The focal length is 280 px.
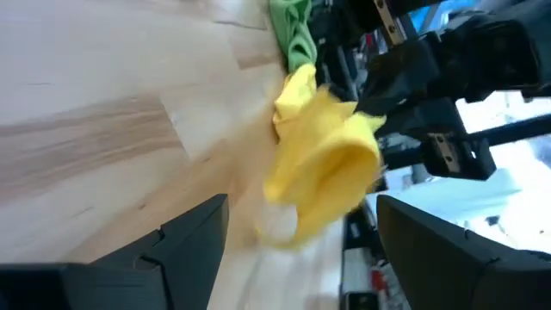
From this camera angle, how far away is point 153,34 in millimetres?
156

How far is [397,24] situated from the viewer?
227 mm

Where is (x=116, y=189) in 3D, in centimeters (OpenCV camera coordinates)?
(-6.5, 1.3, 11.1)

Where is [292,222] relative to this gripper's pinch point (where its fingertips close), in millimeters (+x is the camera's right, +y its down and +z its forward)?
(5, 48, 181)

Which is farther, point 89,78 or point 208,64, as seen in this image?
point 208,64

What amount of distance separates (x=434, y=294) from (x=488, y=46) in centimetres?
18.8

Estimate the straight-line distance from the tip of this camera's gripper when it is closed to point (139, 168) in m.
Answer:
0.075

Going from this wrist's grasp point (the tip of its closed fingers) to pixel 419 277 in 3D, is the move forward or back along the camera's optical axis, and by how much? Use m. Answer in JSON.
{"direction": "back", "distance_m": 0.031}

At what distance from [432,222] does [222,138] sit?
0.490ft

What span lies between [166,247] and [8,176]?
0.057 m

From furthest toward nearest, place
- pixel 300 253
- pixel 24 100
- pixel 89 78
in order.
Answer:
pixel 300 253 → pixel 89 78 → pixel 24 100

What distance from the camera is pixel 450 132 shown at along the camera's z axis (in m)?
0.229

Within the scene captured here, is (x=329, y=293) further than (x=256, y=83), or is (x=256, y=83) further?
(x=329, y=293)

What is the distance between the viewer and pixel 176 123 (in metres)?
0.156

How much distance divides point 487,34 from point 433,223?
17.5cm

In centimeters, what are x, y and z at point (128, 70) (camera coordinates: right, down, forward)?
(-7.1, -4.2, 13.2)

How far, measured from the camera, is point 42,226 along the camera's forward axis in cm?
8.5

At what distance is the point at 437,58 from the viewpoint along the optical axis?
7.84 inches

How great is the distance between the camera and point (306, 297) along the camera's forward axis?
0.911 feet

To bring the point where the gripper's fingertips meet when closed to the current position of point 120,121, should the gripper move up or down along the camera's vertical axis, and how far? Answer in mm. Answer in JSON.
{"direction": "up", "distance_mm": 35}

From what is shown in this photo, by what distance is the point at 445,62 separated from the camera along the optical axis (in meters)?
0.200

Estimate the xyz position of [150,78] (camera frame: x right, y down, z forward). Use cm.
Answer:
(-6.6, -4.1, 14.4)

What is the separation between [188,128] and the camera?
16.6cm

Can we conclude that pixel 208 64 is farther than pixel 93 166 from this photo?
Yes

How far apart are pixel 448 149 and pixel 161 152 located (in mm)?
228

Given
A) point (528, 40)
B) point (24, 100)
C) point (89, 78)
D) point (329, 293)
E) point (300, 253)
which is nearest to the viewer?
point (24, 100)

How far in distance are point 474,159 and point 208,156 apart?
21.2 cm
